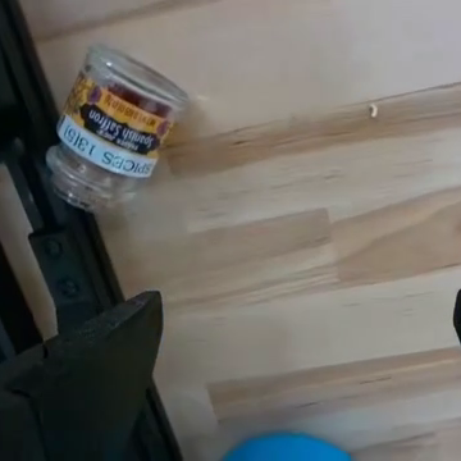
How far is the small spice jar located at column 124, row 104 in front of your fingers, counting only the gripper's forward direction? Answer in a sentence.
In the pointing direction, the distance still to close between the jaws and the small spice jar located at column 124, row 104 is 6cm.
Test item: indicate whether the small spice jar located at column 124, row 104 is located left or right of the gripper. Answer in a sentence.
The small spice jar located at column 124, row 104 lies to the gripper's left.
